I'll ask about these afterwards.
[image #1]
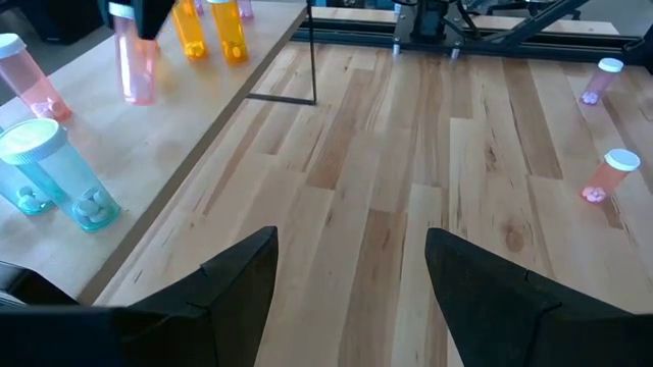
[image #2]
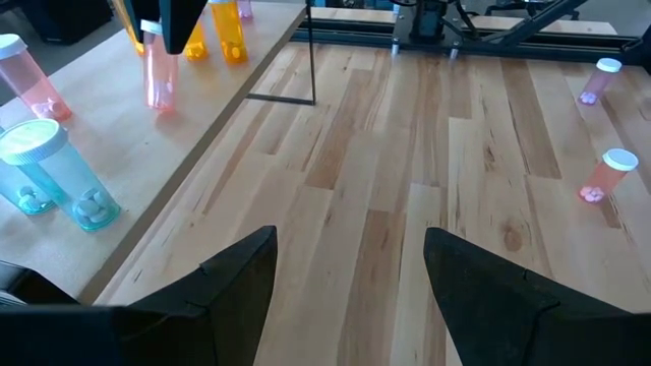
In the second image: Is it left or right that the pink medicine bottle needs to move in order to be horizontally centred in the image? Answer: Left.
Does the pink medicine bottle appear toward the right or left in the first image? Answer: Right.
